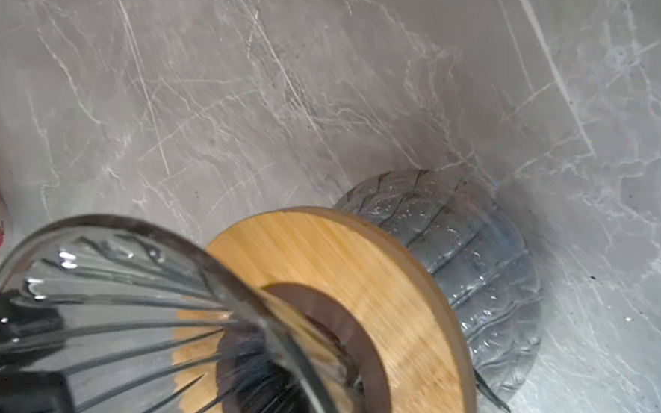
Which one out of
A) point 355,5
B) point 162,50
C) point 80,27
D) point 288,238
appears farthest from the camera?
point 80,27

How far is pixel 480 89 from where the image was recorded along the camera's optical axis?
21.8 centimetres

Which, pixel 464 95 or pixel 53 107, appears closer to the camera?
pixel 464 95

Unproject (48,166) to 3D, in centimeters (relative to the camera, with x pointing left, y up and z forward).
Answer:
(19.6, 2.5, 37.8)

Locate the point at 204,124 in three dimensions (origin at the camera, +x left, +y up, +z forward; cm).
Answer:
(7.1, 4.4, 30.1)

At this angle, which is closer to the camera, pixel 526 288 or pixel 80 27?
pixel 526 288

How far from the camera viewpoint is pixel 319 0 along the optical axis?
10.05 inches

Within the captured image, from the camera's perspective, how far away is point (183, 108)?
1.009ft

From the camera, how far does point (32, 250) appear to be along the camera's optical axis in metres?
0.122

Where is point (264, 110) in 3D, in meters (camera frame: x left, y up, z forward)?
(0.034, 0.048, 0.278)

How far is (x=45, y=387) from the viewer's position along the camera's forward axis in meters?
0.109

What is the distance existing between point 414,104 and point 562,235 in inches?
3.41

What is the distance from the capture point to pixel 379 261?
0.129 metres

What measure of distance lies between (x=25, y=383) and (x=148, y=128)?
236mm

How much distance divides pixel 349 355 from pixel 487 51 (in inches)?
5.63

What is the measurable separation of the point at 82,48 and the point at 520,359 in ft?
1.049

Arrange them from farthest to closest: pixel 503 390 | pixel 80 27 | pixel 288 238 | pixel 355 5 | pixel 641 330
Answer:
pixel 80 27, pixel 355 5, pixel 503 390, pixel 641 330, pixel 288 238

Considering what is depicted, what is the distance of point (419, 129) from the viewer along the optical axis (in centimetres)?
23.3

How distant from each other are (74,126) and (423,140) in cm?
25.0

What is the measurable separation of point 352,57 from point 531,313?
0.140 meters

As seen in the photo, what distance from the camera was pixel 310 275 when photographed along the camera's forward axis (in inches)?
5.50

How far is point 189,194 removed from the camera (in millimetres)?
312

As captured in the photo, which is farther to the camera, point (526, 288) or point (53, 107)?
point (53, 107)
